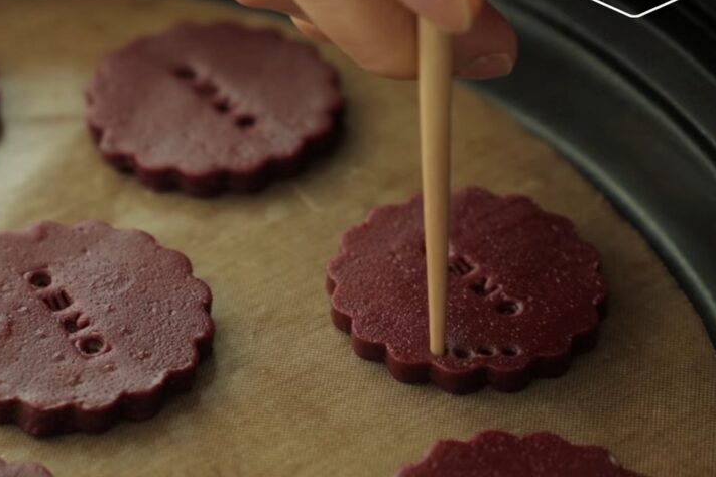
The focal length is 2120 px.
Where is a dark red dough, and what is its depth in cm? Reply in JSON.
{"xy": [69, 327], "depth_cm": 36.7}
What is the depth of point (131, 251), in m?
0.381
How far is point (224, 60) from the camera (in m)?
0.433
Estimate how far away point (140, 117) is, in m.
0.418
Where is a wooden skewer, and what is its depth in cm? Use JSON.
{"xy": [438, 170], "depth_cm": 33.7}
